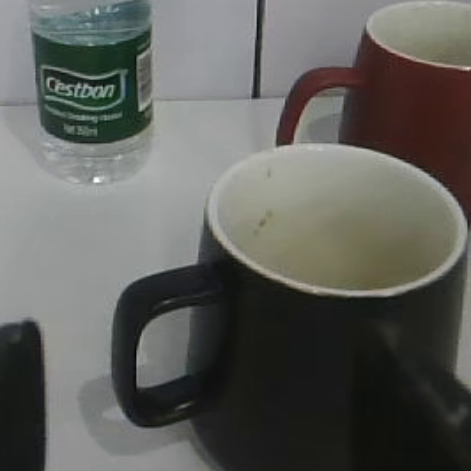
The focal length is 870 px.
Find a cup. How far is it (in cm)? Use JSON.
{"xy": [335, 243], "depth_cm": 32.0}
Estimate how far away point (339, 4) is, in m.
0.501
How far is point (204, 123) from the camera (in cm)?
49.7
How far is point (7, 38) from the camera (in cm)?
49.6
